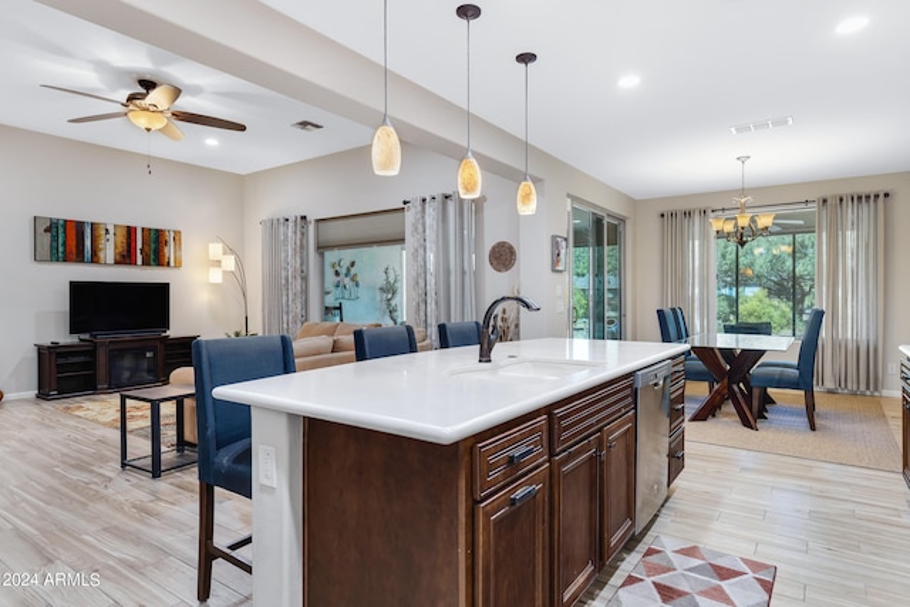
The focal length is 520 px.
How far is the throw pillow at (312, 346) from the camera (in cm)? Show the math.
Endpoints: (293, 349), (333, 343)
Physical span ≈ 33.8 cm
Span in the image = √((333 − 293)² + (349 − 343)²) = 40 px
Depth = focal length × physical span ÷ span in the image = 520 × 33.8 ÷ 40 = 439.4 cm
